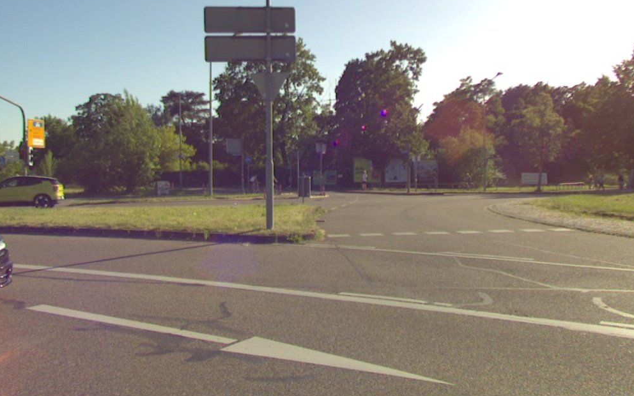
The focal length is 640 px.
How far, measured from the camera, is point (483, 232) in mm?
14663

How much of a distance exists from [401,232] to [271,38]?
5.30 meters

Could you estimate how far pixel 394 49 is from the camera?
69310 mm

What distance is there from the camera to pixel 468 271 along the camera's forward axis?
9.13 meters

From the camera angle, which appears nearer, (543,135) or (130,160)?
(130,160)

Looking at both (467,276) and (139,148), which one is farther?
(139,148)

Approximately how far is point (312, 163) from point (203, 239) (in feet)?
195

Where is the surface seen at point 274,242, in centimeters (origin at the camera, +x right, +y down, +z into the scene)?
(-86, 86, 1280)

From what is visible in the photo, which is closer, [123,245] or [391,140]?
[123,245]

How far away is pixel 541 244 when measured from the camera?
12.0 m

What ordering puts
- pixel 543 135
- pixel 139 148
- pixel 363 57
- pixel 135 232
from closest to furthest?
pixel 135 232, pixel 139 148, pixel 543 135, pixel 363 57

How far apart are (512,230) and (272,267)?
758 centimetres

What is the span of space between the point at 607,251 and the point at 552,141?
51.4 meters

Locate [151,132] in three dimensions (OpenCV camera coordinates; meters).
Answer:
(-12.18, -4.65, 45.85)

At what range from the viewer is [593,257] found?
10371 mm

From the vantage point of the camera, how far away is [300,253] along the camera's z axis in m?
11.4

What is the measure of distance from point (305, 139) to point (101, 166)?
116 ft

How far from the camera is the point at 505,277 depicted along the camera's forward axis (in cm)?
851

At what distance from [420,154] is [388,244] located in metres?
63.8

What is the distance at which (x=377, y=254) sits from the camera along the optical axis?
10924mm

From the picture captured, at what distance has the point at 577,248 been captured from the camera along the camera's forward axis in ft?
37.4

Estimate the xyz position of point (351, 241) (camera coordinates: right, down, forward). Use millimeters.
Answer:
(692, 863, 13096)

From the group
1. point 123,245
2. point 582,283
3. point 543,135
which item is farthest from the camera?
point 543,135
